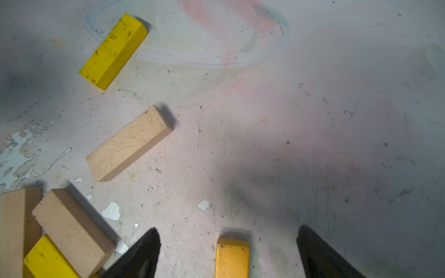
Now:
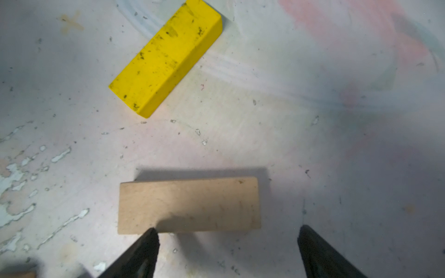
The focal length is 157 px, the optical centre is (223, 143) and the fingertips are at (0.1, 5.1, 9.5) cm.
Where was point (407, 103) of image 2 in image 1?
[263, 57]
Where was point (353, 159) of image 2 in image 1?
[229, 96]
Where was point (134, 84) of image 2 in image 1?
[92, 68]
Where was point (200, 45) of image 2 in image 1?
[131, 42]
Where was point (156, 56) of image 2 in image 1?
[104, 51]
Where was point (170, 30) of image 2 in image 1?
[112, 36]
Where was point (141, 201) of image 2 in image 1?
[102, 139]
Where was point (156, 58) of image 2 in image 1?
[105, 52]
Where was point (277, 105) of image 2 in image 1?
[182, 71]
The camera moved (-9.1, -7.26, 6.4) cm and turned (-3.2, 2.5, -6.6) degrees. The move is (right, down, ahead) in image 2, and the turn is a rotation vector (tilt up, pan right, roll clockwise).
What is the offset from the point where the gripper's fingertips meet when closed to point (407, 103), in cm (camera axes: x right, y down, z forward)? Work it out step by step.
In image 1: (263, 57)
Lens distortion: small
With the camera's turn undone = (263, 57) rotated by (3.2, -2.5, 6.6) degrees = (267, 51)
Parallax in x = 267 − 407 = -140 px
Pixels from centre = 267 − 223 = 44 px
Depth = (focal length × move right − pixels from centre × move ahead) / parallax = (157 × (-9.1) − 44 × 6.4) / (-140) = (-1428.7 − 281.6) / (-140) = -1710.3 / (-140) = 12.2 cm
Right of the camera = (x − centre x) × depth / focal length = (407 − 223) × 12.2 / 157 = 14.3 cm
Down from the camera = (y − centre y) × depth / focal length = (103 − 143) × 12.2 / 157 = -3.1 cm
Offset = (right, down, depth) − fingertips = (14.3, -3.1, 12.2) − (0.1, 5.1, 9.5) = (14.2, -8.2, 2.7) cm
If I closed now, would that point be between the fingertips? no
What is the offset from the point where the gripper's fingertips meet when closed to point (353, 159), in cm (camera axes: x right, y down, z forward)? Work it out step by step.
In image 1: (229, 96)
Lens distortion: small
With the camera's turn undone = (229, 96) rotated by (3.2, -2.5, 6.6) degrees = (228, 87)
Parallax in x = 228 − 353 = -125 px
Pixels from centre = 228 − 223 = 5 px
Depth = (focal length × move right − pixels from centre × move ahead) / parallax = (157 × (-9.1) − 5 × 6.4) / (-125) = (-1428.7 − 32) / (-125) = -1460.7 / (-125) = 11.7 cm
Right of the camera = (x − centre x) × depth / focal length = (353 − 223) × 11.7 / 157 = 9.7 cm
Down from the camera = (y − centre y) × depth / focal length = (159 − 143) × 11.7 / 157 = 1.2 cm
Offset = (right, down, depth) − fingertips = (9.7, 1.2, 11.7) − (0.1, 5.1, 9.5) = (9.6, -3.9, 2.2) cm
If I closed now, would that point be between the fingertips? no
